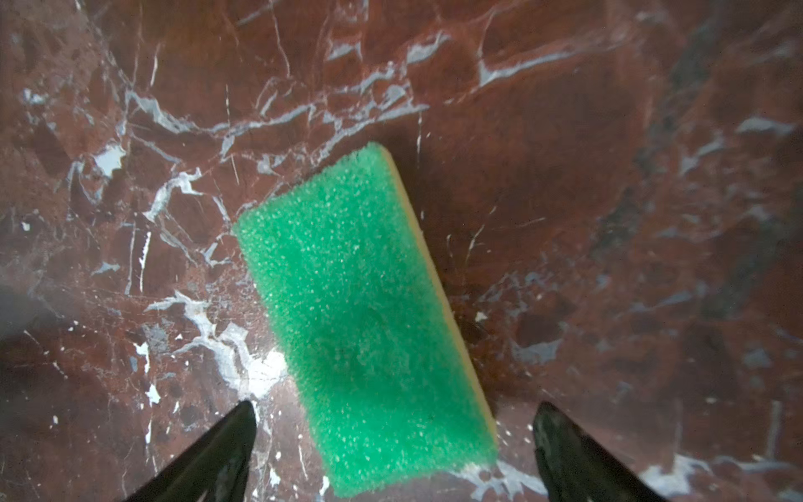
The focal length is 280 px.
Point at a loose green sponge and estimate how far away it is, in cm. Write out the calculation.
Pixel: (361, 313)
Edges: (285, 359), (446, 297)
Size in pixels = sqrt((446 - 285)^2 + (359 - 297)^2) = 173 px
Actual size ≈ 6.9 cm
Distance from the camera = focal length * actual size / size in pixels = 280 * 6.9 / 173 = 11.2 cm
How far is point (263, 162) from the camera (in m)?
0.14
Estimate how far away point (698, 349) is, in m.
0.10
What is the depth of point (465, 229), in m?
0.12
